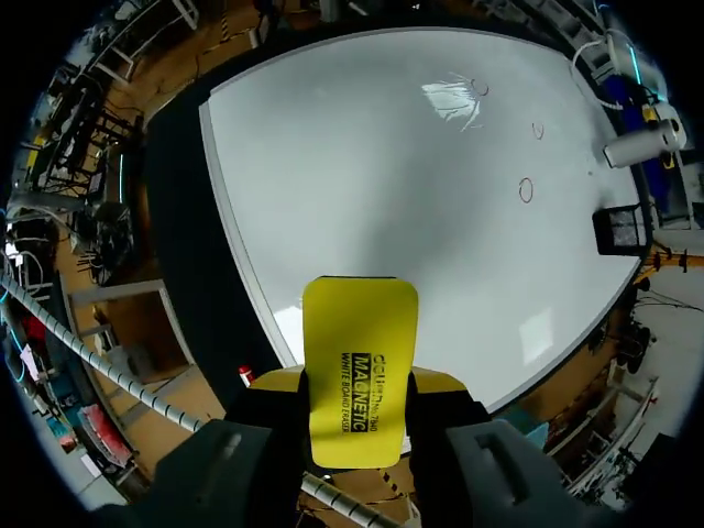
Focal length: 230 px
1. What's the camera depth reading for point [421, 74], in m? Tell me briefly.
It's roughly 0.22 m from the lens.
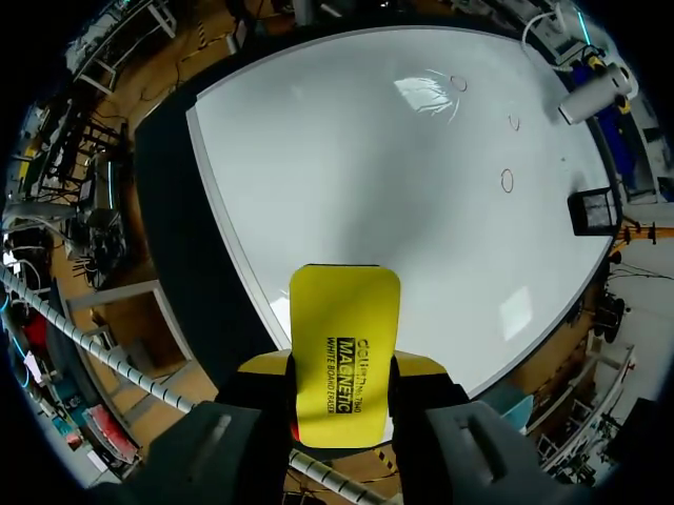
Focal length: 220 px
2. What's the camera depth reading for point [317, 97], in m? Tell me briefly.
It's roughly 0.22 m from the lens.
